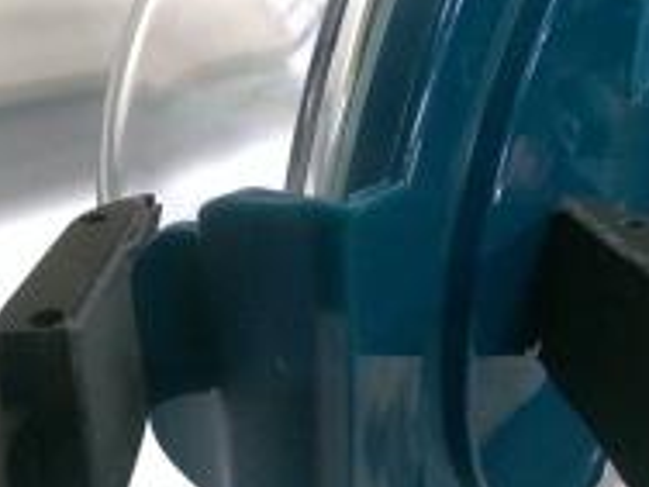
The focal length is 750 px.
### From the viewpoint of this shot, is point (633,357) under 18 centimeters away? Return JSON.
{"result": true}

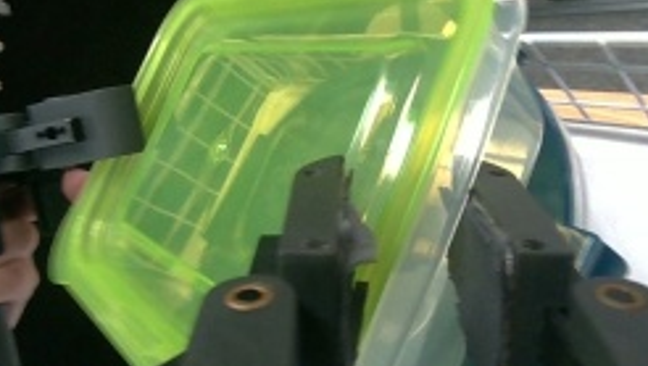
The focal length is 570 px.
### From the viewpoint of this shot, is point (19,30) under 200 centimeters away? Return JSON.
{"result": true}

